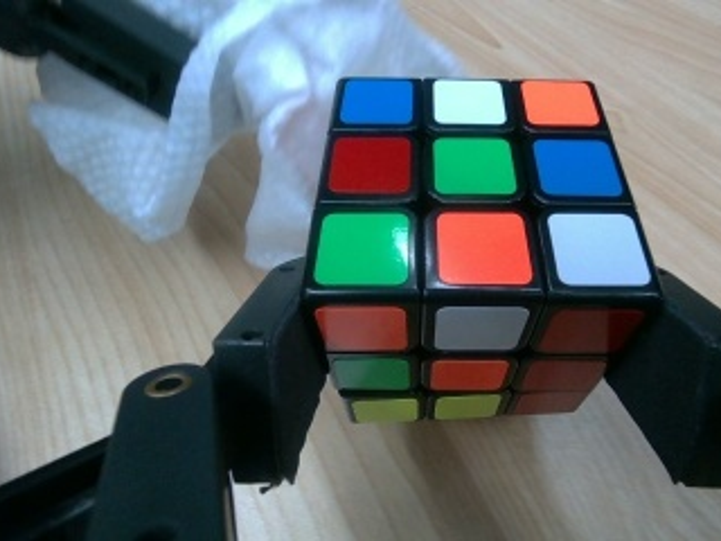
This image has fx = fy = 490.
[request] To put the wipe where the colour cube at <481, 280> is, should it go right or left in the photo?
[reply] right
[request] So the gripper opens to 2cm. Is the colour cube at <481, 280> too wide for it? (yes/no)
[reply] yes
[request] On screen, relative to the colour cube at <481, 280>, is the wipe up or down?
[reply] up
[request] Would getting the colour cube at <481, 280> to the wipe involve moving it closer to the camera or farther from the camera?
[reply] farther
